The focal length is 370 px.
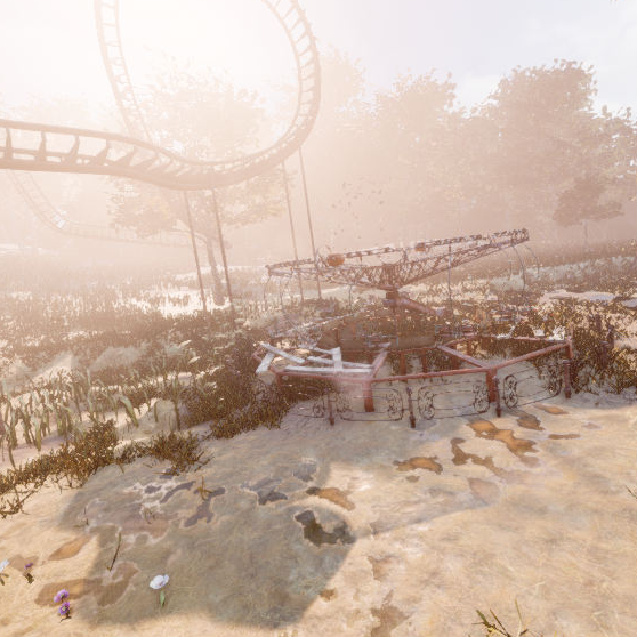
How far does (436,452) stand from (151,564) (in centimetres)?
535

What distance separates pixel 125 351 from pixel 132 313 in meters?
9.29

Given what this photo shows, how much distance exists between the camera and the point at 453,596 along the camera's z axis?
14.5ft

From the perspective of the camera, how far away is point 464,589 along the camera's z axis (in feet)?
14.7

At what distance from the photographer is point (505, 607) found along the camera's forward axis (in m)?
4.22

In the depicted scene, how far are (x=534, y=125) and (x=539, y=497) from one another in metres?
66.6

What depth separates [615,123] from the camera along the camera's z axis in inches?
2060

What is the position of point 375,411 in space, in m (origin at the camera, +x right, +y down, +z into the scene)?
(1.50, 2.46, 9.87)

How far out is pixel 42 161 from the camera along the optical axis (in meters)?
12.2

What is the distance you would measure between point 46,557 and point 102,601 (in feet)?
5.80

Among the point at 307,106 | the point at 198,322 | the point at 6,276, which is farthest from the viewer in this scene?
the point at 307,106

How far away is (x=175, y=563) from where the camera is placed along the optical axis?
558cm

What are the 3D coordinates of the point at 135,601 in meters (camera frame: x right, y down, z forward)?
(-2.44, 3.74, 5.01)

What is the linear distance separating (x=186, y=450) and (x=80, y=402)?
812 centimetres

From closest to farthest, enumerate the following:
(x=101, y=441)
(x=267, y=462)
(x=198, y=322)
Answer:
(x=267, y=462)
(x=101, y=441)
(x=198, y=322)

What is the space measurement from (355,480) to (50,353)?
20088 mm

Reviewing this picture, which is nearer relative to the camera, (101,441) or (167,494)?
(167,494)

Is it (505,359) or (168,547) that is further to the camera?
(505,359)

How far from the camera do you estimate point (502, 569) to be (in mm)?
4690

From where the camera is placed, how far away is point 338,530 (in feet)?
19.0

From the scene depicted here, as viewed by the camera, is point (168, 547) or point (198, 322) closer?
point (168, 547)

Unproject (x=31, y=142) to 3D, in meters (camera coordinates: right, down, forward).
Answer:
(-44.88, -27.63, 55.55)

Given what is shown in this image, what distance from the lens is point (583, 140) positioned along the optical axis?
50079 millimetres
